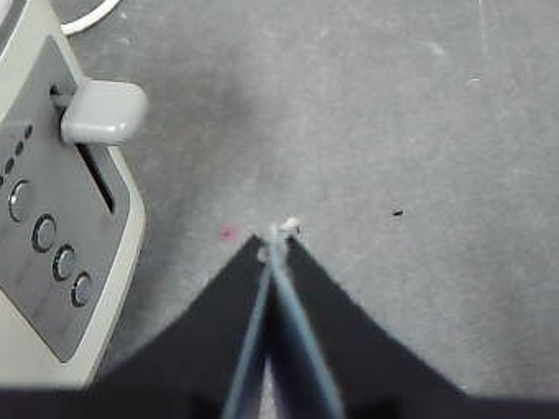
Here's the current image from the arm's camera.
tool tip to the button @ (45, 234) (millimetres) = 165
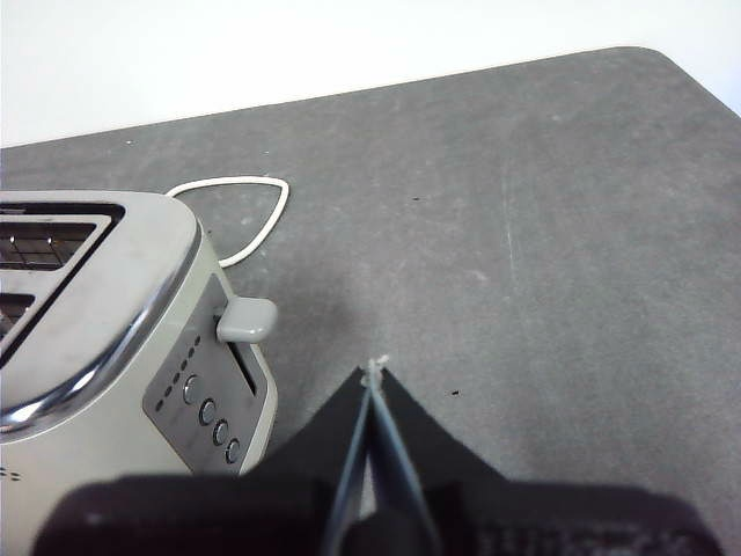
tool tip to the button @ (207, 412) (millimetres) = 173
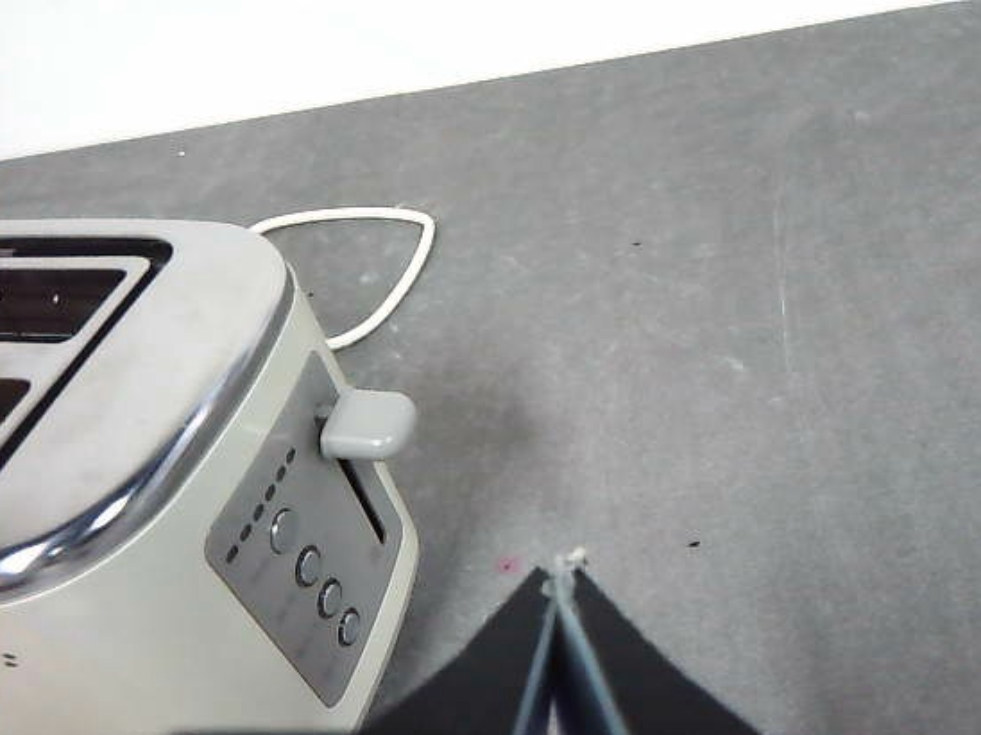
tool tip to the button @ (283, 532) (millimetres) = 153
